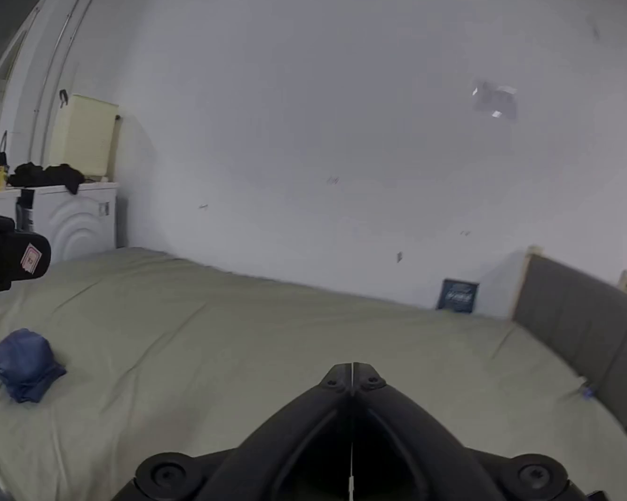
For the spot at (257, 108) and the spot at (154, 353), whose distance to the camera is larger?
(A) the spot at (257, 108)
(B) the spot at (154, 353)

(A) the spot at (257, 108)

For the spot at (185, 147) and the spot at (338, 53), whose distance to the camera is larger?
(A) the spot at (185, 147)
(B) the spot at (338, 53)

(A) the spot at (185, 147)

What's the depth of the spot at (475, 62) in this frame?
(A) 868 mm
(B) 588 mm

(A) 868 mm

what depth is the spot at (315, 99) at
(A) 1696 mm
(B) 1080 mm

(B) 1080 mm

